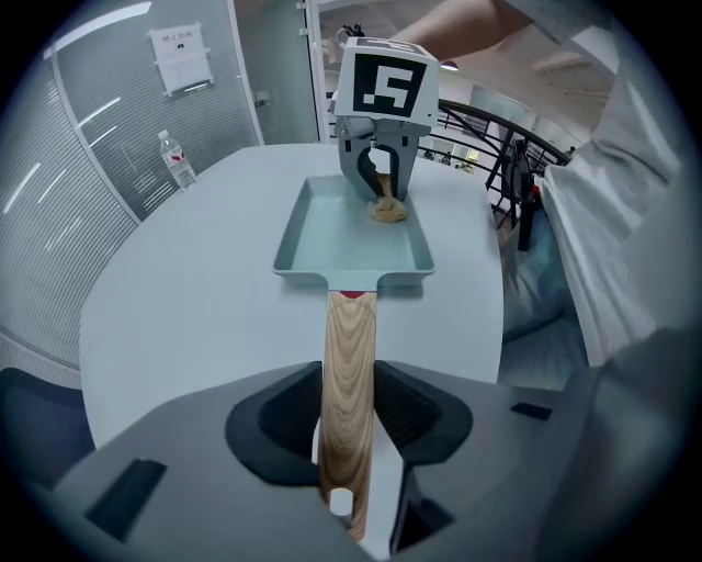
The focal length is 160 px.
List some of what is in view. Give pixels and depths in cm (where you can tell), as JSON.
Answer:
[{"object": "water bottle", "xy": [177, 164]}, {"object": "pale blue-grey rectangular pan", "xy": [351, 236], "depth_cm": 21.7}]

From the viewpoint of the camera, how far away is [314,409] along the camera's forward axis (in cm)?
8.4

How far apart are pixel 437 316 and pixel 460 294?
0.149 feet

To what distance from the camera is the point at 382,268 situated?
0.188 m

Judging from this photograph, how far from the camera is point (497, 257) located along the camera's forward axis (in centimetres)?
20.0

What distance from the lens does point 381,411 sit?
8.4cm

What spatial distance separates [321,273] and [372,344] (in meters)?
0.075

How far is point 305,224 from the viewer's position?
9.09 inches

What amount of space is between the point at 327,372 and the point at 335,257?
13.3 cm

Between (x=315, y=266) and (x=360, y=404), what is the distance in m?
0.148

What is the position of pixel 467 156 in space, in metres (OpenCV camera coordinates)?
(1.556, -1.610, 1.537)

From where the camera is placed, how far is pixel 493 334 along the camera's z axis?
144 millimetres

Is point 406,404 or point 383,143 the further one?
point 383,143

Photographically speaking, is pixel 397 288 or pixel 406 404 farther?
pixel 397 288

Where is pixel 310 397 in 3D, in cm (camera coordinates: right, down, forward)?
(-2.0, 6.6, 8.1)

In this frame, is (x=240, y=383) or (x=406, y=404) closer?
(x=406, y=404)

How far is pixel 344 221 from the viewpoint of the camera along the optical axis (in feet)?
0.767

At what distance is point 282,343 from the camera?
0.150 metres
